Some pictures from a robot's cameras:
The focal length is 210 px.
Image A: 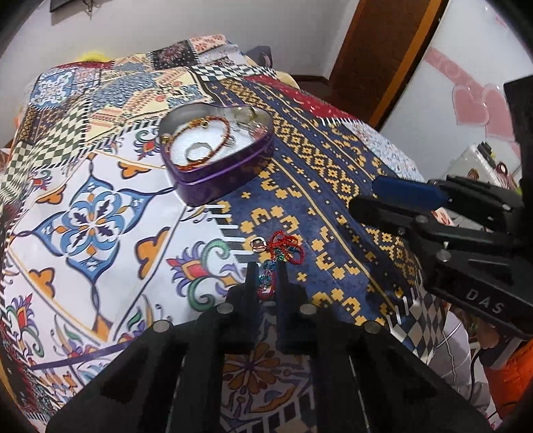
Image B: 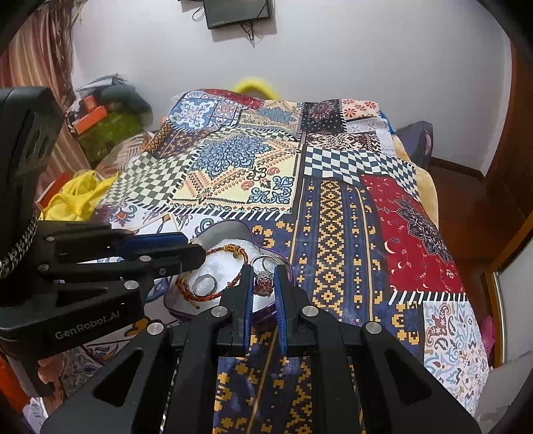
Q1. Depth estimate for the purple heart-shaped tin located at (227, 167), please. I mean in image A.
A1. 137 mm

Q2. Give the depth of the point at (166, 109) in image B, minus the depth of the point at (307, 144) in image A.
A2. 1165 mm

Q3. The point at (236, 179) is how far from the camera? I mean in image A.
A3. 151 mm

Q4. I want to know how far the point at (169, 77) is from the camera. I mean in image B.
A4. 1152 mm

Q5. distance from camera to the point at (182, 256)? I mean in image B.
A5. 128 mm

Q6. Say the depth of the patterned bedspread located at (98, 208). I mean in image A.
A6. 132 mm

